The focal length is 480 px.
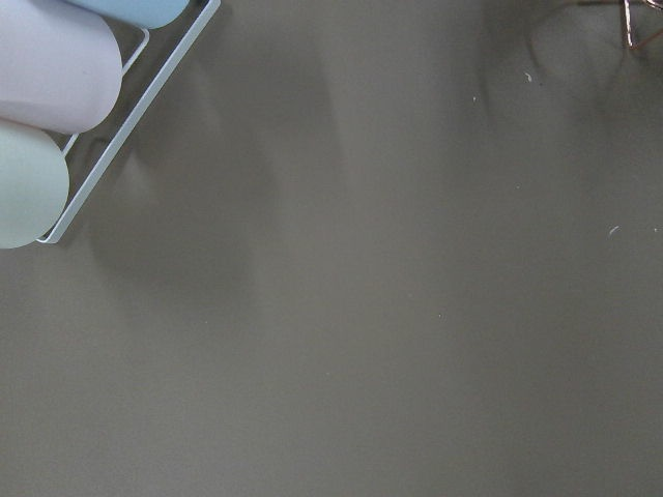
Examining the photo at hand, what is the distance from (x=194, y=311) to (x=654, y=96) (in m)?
0.395

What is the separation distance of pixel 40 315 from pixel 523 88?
407 mm

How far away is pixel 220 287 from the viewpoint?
36.5 centimetres

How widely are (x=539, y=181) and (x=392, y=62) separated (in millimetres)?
147

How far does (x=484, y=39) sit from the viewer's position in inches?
14.79

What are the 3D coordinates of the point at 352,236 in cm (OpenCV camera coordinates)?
(1.6, -1.1, 36.8)

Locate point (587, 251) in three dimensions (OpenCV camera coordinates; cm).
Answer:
(19.8, 0.0, 37.2)

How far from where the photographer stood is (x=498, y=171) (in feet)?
1.222

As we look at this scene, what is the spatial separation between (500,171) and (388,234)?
100 mm

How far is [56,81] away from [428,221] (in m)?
0.256

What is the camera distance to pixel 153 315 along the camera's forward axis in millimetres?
363

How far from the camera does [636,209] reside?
374 mm

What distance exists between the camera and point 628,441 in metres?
0.368

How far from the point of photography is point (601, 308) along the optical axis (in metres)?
0.371

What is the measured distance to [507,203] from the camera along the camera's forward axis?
14.64 inches

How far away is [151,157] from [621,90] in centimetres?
36.8

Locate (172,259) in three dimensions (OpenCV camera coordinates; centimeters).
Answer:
(-12.1, 0.6, 36.5)

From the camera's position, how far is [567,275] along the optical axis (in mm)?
371
